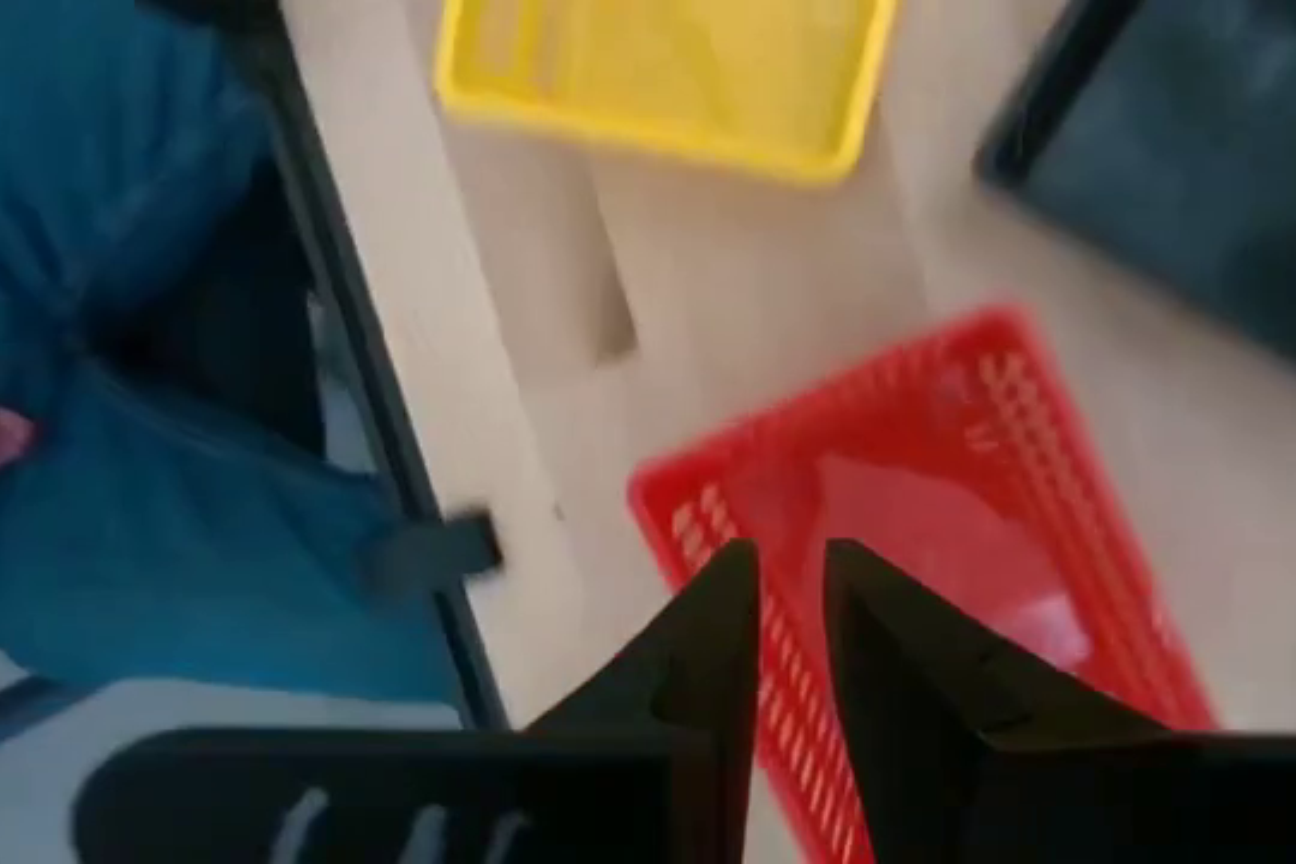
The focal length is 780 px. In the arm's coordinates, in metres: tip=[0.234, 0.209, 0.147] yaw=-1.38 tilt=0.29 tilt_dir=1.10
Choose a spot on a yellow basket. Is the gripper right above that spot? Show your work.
Yellow basket: pixel (728, 82)
Spot straight below the gripper: (848, 419)
Gap right in the image ~ -0.042 m
Gap up in the image ~ 0.104 m
Image right, in the arm's axes = (cos(yaw), sin(yaw)) = (cos(-1.38), sin(-1.38)) = (0.190, -0.982)
Image up, in the arm's axes = (-sin(yaw), cos(yaw)) = (0.982, 0.190)
Move = gap right * image right + gap up * image up = -0.042 * (0.190, -0.982) + 0.104 * (0.982, 0.190) = (0.094, 0.061) m
New position = tip + move = (0.234, 0.209) + (0.094, 0.061) = (0.328, 0.270) m
Distance to move = sqrt(0.094**2 + 0.061**2) = 0.112 m
Lined up (within 0.02 m)? 0.112 >= 0.02, so no
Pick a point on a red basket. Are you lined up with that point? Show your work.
Red basket: pixel (927, 459)
Spot straight below the gripper: (848, 419)
Gap right in the image ~ 0.025 m
Gap up in the image ~ -0.013 m
Image right, in the arm's axes = (cos(yaw), sin(yaw)) = (cos(-1.38), sin(-1.38)) = (0.190, -0.982)
Image up, in the arm's axes = (-sin(yaw), cos(yaw)) = (0.982, 0.190)
Move = gap right * image right + gap up * image up = 0.025 * (0.190, -0.982) + (-0.013) * (0.982, 0.190) = (-0.008, -0.027) m
New position = tip + move = (0.234, 0.209) + (-0.008, -0.027) = (0.226, 0.182) m
Distance to move = sqrt((-0.008)**2 + (-0.027)**2) = 0.028 m
Lined up (within 0.02 m)? 0.028 >= 0.02, so no
